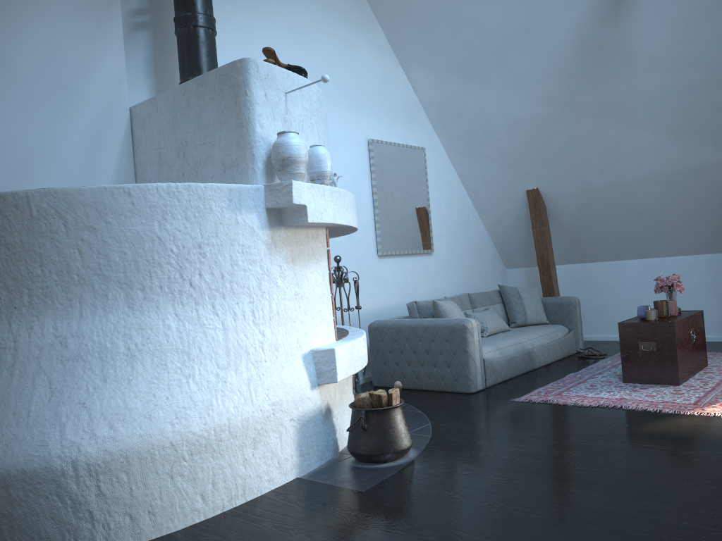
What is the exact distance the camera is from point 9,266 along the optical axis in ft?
9.64

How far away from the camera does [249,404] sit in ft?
10.3

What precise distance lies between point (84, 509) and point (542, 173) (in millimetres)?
5848

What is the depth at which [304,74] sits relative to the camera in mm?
3902

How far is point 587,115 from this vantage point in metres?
6.28

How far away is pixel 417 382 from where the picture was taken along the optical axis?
5.45 m

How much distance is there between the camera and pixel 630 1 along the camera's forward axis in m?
5.35

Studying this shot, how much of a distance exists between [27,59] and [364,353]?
271 centimetres

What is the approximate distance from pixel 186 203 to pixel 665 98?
4733mm

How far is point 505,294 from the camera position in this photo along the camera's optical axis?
6.82m

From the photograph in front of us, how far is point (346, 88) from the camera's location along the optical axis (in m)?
6.14

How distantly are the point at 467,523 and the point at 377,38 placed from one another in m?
5.31

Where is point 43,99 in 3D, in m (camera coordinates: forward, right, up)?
(3.76, -1.91, 1.03)

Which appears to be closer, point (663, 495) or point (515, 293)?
point (663, 495)

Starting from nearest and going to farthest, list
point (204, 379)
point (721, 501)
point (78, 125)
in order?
point (721, 501), point (204, 379), point (78, 125)

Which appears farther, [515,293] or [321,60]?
[515,293]

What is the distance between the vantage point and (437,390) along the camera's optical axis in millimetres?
5321

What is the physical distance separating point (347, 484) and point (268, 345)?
0.83 meters

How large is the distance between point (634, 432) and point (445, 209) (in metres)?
4.10

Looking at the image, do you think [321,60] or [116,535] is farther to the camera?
[321,60]

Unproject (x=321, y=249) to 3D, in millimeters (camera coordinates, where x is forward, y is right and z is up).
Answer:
(3816, -239, 131)

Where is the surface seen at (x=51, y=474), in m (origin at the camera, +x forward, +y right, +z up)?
(2.52, -1.25, -0.82)

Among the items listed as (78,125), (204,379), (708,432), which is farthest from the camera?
(78,125)
